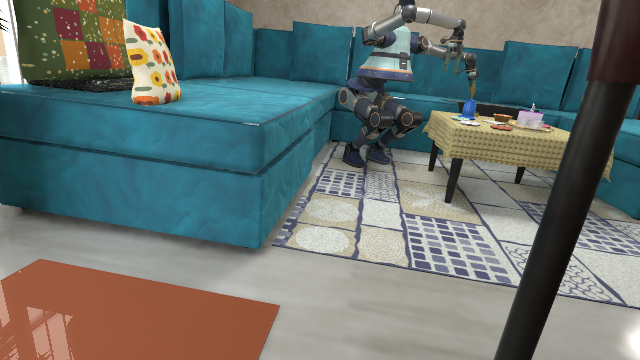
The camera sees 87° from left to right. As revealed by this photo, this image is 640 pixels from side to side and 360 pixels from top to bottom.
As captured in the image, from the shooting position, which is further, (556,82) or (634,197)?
(556,82)

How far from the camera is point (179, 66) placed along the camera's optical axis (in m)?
2.123

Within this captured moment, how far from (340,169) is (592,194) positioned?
6.273 feet

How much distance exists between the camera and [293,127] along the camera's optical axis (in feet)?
4.736

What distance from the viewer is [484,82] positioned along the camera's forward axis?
133.79 inches

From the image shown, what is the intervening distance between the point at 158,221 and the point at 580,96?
369.1 cm

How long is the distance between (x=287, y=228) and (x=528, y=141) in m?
1.240

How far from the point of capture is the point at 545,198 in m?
2.116

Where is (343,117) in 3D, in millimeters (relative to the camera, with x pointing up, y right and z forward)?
(552, 208, 2982)

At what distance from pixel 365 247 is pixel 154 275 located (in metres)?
0.732

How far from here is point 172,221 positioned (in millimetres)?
1191

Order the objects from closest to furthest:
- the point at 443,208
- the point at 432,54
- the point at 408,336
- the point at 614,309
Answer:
the point at 408,336 < the point at 614,309 < the point at 443,208 < the point at 432,54

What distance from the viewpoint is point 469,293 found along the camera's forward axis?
43.05 inches

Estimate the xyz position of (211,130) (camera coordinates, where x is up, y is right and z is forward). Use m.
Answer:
(0.154, -0.337, 1.048)

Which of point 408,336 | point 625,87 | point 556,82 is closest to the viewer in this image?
point 625,87

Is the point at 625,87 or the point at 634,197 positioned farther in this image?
the point at 634,197

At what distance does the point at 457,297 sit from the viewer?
1.067m

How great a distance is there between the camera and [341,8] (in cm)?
360.1

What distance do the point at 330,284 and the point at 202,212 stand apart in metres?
0.498

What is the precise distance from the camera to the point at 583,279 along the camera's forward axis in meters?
1.237

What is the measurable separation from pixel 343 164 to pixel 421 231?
1.011 m

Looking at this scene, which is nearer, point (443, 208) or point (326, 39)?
point (443, 208)

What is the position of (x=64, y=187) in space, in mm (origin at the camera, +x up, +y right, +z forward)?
(-27, -924, 1221)
